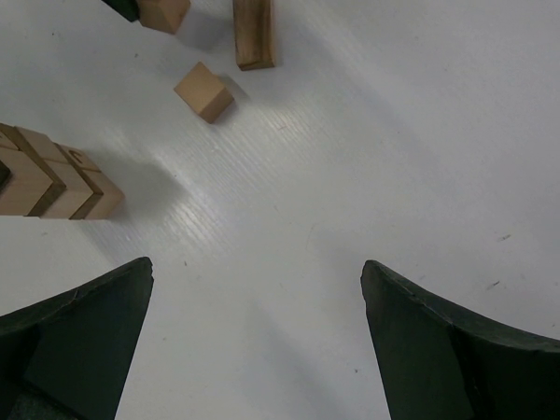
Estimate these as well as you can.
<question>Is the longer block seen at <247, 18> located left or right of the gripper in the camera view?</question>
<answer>left</answer>
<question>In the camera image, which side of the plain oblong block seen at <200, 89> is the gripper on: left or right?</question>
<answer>right</answer>
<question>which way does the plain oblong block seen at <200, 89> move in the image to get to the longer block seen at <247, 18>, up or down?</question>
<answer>up</answer>
